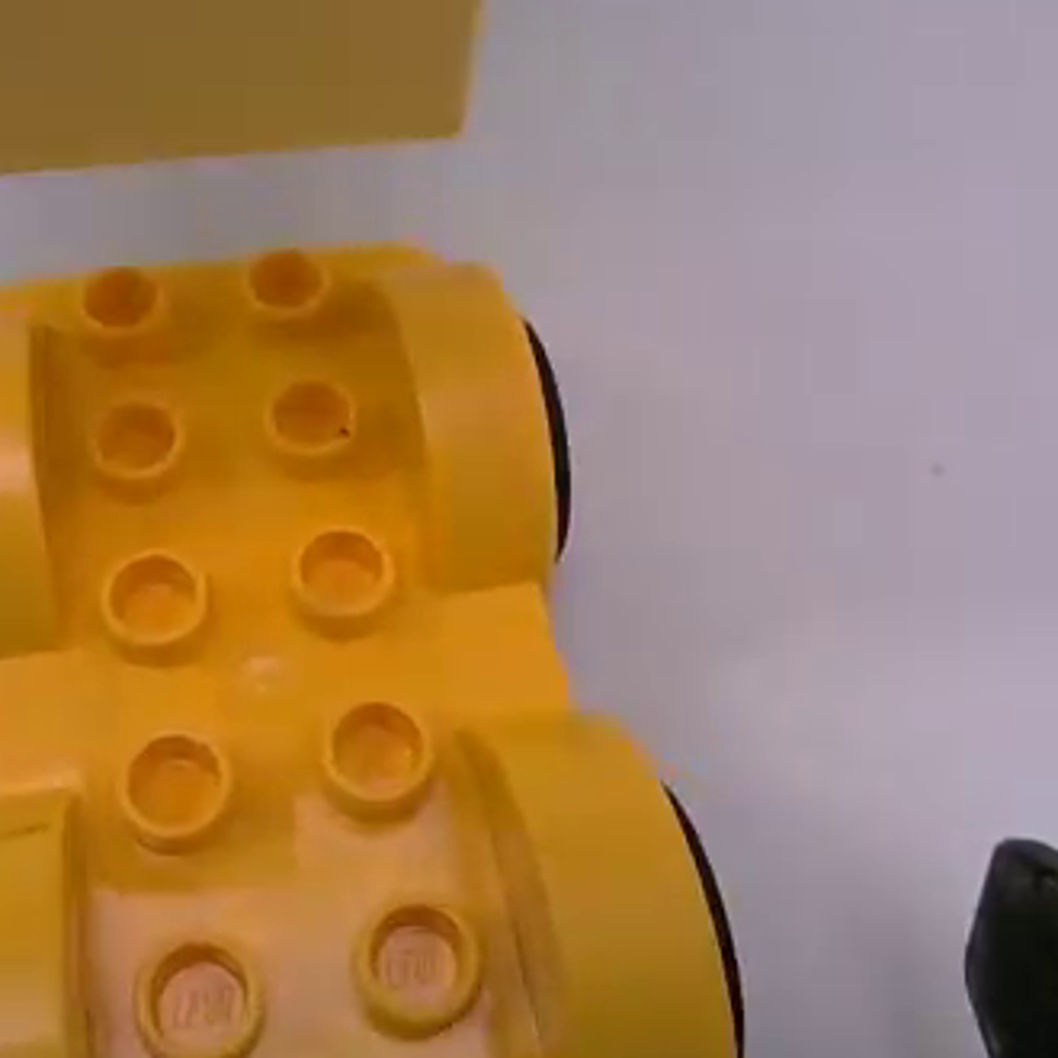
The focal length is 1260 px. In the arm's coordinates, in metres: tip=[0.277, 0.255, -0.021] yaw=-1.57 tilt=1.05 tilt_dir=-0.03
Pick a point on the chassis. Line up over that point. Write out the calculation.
Chassis: pixel (264, 668)
Spot straight below the gripper: (362, 921)
Gap right in the image ≈ -0.008 m
Gap up in the image ≈ 0.020 m
Image right, in the arm's axes = (cos(yaw), sin(yaw)) = (cos(-1.57), sin(-1.57)) = (0.001, -1.000)
Image up, in the arm's axes = (-sin(yaw), cos(yaw)) = (1.000, 0.001)
Move = gap right * image right + gap up * image up = -0.008 * (0.001, -1.000) + 0.020 * (1.000, 0.001) = (0.020, 0.008) m
Target = tip + move = (0.277, 0.255) + (0.020, 0.008) = (0.297, 0.263) m
Length of the move = sqrt(0.020^2 + 0.008^2) = 0.022 m
Lined up to begin with (within 0.02 m)? 0.022 >= 0.02, so no
